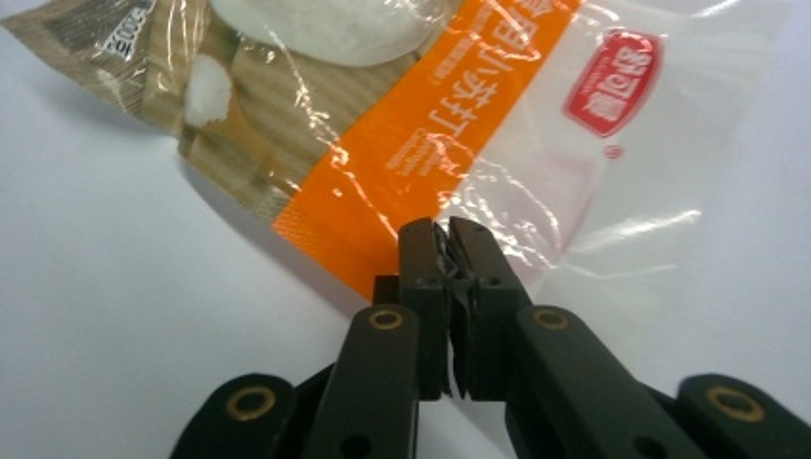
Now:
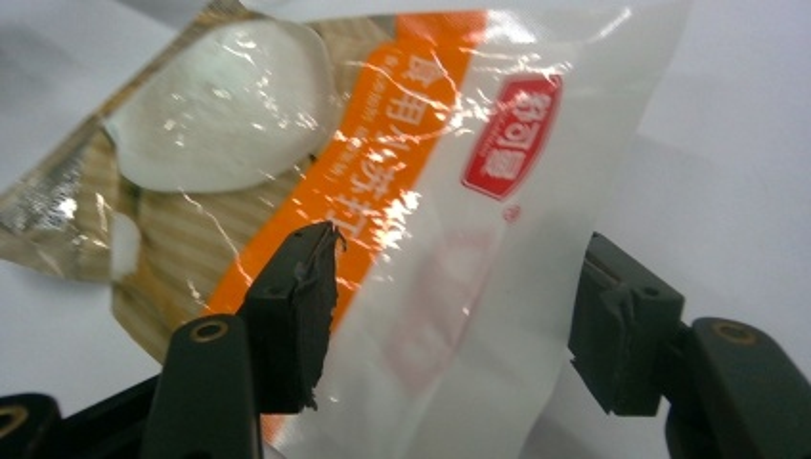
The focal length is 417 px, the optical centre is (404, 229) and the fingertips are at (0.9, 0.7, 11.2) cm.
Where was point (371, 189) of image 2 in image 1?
[473, 97]
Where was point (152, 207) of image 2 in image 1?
[251, 58]
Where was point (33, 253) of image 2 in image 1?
[91, 75]
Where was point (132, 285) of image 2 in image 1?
[218, 133]
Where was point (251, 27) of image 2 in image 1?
out of view
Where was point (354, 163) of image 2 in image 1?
[458, 71]
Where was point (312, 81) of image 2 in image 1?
out of view
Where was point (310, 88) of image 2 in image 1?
out of view
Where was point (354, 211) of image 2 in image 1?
[456, 114]
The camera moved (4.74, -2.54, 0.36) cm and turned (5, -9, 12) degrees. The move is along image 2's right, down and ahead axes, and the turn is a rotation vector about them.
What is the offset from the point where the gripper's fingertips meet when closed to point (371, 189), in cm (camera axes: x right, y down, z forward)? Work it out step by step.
In image 1: (473, 97)
Lens distortion: small
Without the rotation = (473, 97) rotated by (-5, 9, -12) degrees = (514, 114)
Shift in x = 514 - 371 = 143 px
Pixels from centre = 514 - 404 = 110 px
Depth = (focal length · move right - pixels from centre · move ahead) / shift = (417 · 4.74 - 110 · 0.36) / 143 = (1976.58 - 39.6) / 143 = 1936.98 / 143 = 13.5 cm
Right of the camera = (x - centre x) · depth / focal length = (371 - 404) · 13.5 / 417 = -1.1 cm
Down from the camera = (y - centre y) · depth / focal length = (189 - 229) · 13.5 / 417 = -1.3 cm
From the fingertips = (right, down, depth) - fingertips = (-1.1, -1.3, 13.5) - (0.9, 0.7, 11.2) = (-2.0, -2.0, 2.3) cm
Is that point where the fingertips would close? no
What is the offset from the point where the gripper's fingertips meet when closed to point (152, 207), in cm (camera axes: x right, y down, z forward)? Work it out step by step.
In image 1: (251, 58)
Lens distortion: small
Without the rotation = (251, 58) rotated by (-5, 9, -12) degrees = (299, 132)
Shift in x = 299 - 152 = 147 px
Pixels from centre = 299 - 404 = -105 px
Depth = (focal length · move right - pixels from centre · move ahead) / shift = (417 · 4.74 - (-105) · 0.36) / 147 = (1976.58 - (-37.8)) / 147 = 2014.38 / 147 = 13.7 cm
Right of the camera = (x - centre x) · depth / focal length = (152 - 404) · 13.7 / 417 = -8.3 cm
Down from the camera = (y - centre y) · depth / focal length = (207 - 229) · 13.7 / 417 = -0.7 cm
From the fingertips = (right, down, depth) - fingertips = (-8.3, -0.7, 13.7) - (0.9, 0.7, 11.2) = (-9.2, -1.4, 2.5) cm
Is that point where the fingertips would close? no
